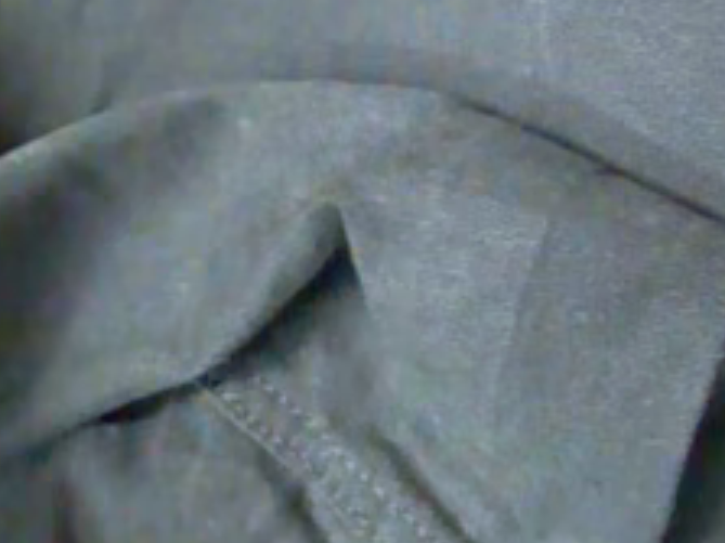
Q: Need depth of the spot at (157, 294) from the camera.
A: The camera is 18.8 cm from the spot at (157, 294).
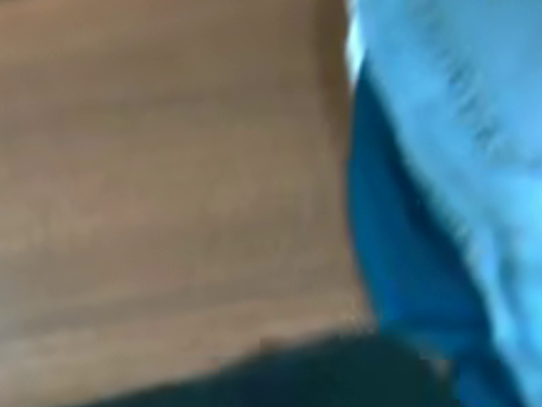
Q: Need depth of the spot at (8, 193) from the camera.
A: The camera is 47.5 cm from the spot at (8, 193).
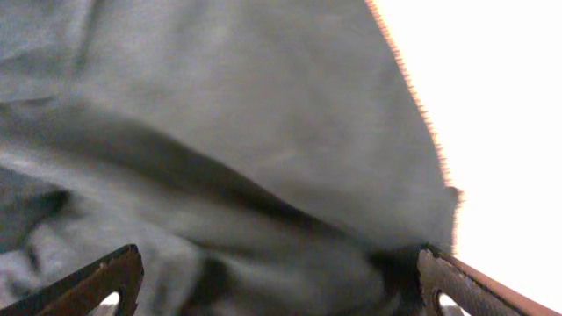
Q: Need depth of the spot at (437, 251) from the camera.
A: The camera is 8.5 cm from the spot at (437, 251).
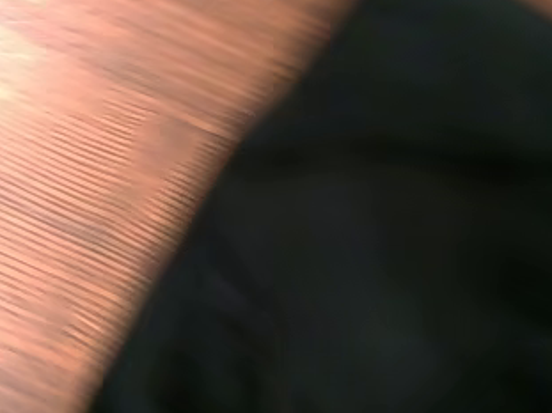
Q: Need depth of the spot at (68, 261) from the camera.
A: The camera is 18.9 cm from the spot at (68, 261).
